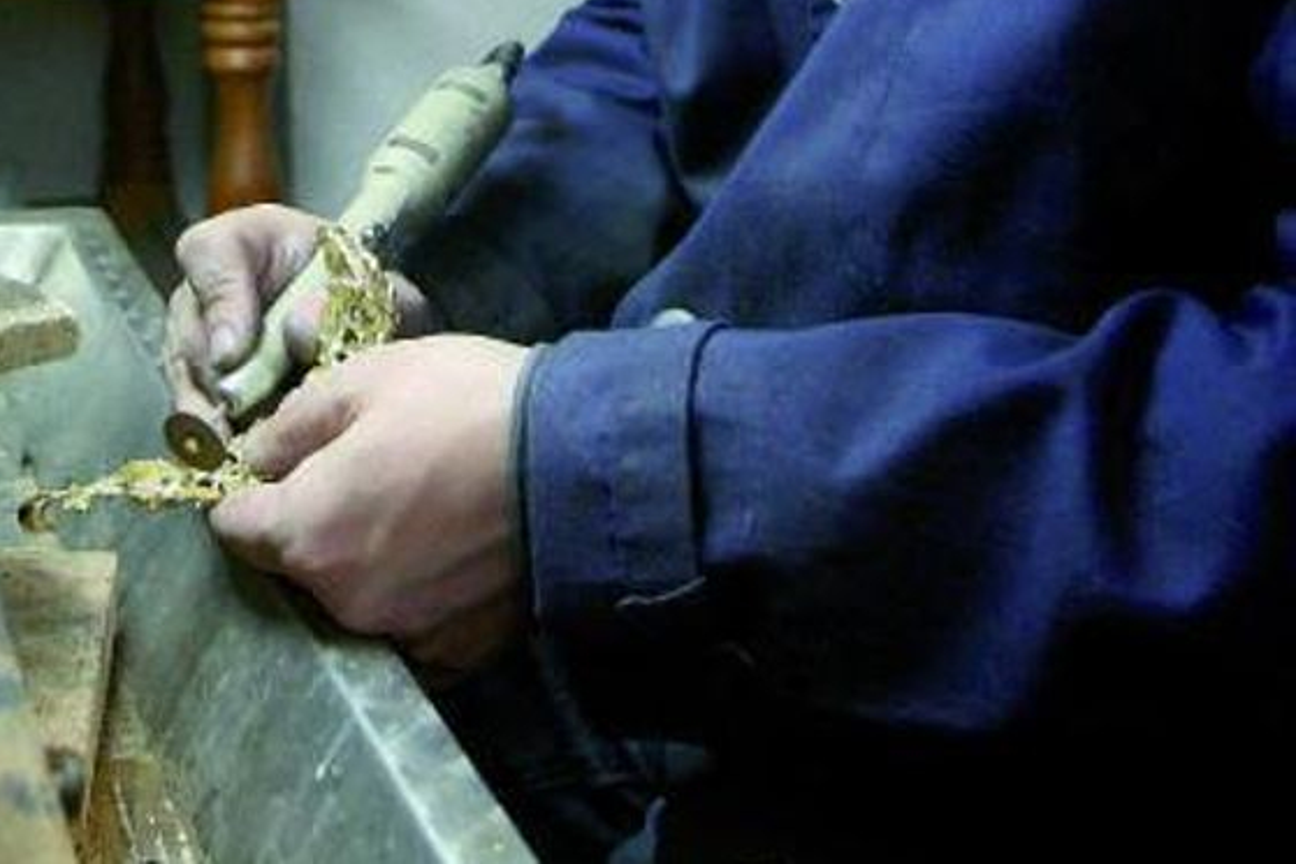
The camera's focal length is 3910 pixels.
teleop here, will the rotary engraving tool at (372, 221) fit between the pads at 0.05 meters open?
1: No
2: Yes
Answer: 2: Yes
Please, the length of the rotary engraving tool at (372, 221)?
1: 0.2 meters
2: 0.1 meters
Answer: 1: 0.2 meters
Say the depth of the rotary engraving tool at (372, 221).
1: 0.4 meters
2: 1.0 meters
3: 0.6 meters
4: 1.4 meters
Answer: 4: 1.4 meters
